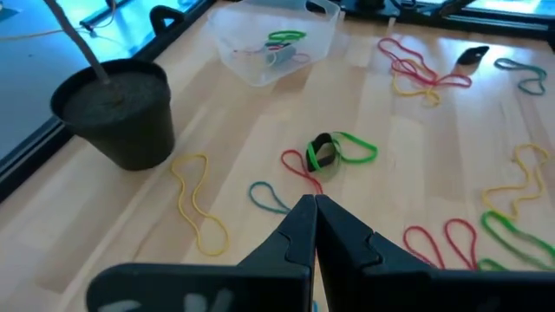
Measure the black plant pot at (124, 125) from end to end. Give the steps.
True size ~ 12.9 cm
Opposite edges: (104, 62), (121, 167)
Size in the image = sqrt((121 - 104)**2 + (167 - 62)**2) = 106 px
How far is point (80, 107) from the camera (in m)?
0.308
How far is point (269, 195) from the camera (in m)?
0.331
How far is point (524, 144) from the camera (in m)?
0.378
